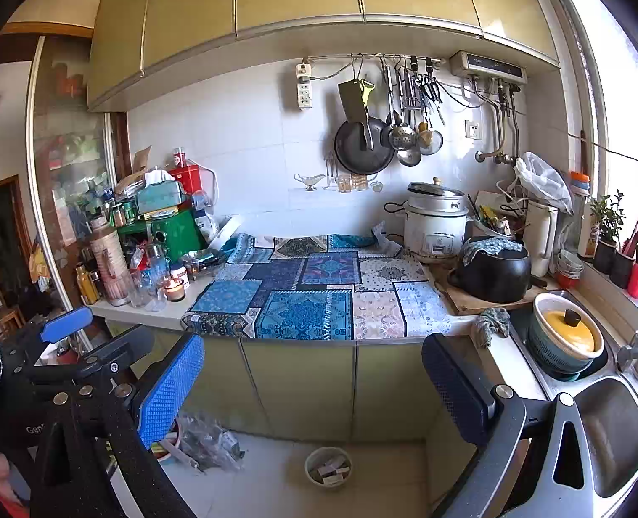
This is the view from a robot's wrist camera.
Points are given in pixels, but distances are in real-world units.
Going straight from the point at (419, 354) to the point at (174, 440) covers 107.8cm.
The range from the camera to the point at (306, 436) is 91.5cm.
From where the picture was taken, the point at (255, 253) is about 109.8cm away.
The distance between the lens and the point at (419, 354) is 65.3cm.
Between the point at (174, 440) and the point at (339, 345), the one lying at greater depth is the point at (174, 440).
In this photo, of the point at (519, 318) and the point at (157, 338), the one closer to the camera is the point at (519, 318).
